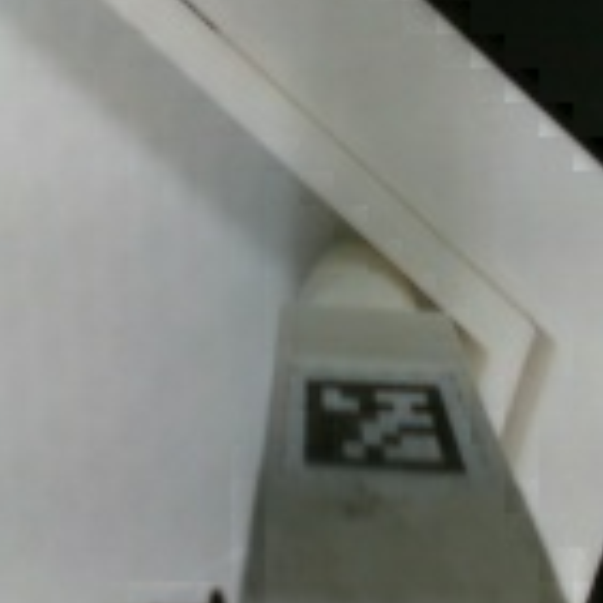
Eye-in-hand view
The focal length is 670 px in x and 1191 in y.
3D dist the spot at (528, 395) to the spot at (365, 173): 4.1 cm
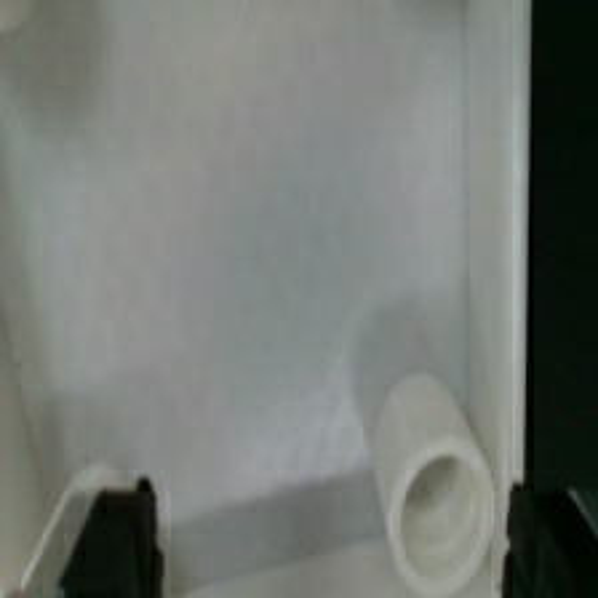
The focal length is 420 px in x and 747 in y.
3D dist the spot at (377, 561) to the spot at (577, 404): 8.2 cm
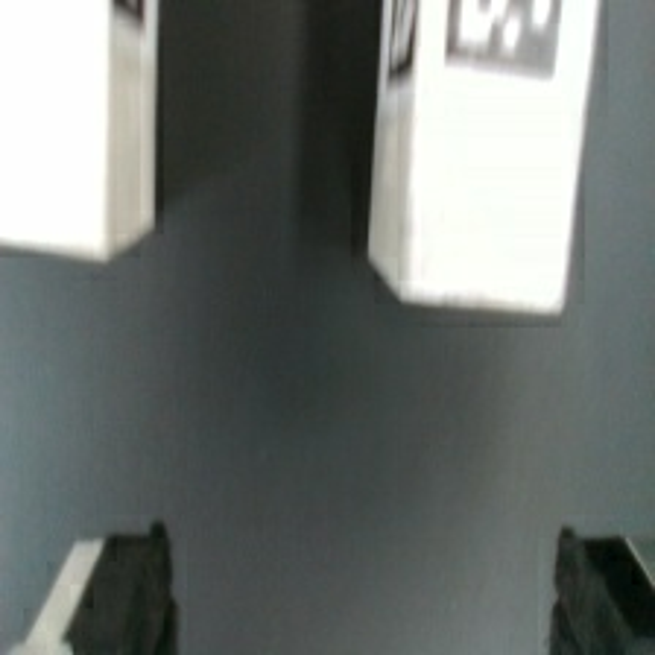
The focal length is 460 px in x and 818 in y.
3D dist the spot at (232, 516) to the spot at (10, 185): 6.2 cm
